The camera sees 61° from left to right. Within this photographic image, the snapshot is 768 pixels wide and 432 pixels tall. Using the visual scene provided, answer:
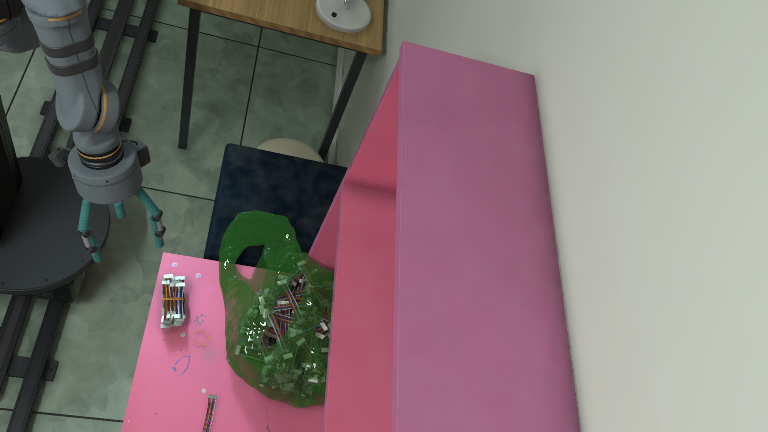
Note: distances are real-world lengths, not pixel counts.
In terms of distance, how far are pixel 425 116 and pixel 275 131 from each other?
185.6cm

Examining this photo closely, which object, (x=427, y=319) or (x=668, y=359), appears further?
(x=427, y=319)

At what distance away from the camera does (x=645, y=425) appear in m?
0.581

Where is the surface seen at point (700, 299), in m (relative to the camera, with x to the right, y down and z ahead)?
(0.263, 0.069, 0.545)

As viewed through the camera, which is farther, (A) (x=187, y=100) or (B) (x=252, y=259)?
(A) (x=187, y=100)

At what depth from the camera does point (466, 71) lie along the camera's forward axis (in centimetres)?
89.0

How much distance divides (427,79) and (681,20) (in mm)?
321

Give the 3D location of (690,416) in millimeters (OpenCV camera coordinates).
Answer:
(249, 163, 532)

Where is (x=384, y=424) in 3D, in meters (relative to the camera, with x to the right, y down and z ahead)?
(0.001, 0.301, 0.948)

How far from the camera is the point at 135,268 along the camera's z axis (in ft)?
7.045

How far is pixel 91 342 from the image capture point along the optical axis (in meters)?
1.989

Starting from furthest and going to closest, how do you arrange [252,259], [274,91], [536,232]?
1. [274,91]
2. [252,259]
3. [536,232]

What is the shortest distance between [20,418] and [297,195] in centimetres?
101.3

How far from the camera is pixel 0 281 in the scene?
175.8 cm

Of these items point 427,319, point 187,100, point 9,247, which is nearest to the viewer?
point 427,319

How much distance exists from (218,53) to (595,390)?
2398mm

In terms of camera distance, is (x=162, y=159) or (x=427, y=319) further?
(x=162, y=159)

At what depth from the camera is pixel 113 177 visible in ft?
3.230

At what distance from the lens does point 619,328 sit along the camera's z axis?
642 millimetres

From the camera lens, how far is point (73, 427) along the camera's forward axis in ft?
6.100

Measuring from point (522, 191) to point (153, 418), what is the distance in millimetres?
848

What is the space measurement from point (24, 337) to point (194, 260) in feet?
2.865

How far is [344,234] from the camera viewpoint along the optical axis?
1090 mm
